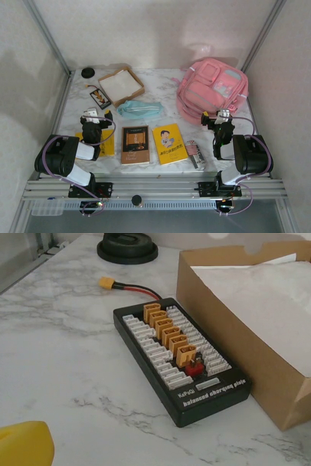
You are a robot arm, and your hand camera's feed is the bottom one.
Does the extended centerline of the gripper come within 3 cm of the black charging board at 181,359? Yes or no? no
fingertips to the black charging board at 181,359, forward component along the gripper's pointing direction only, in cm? 14.1 cm
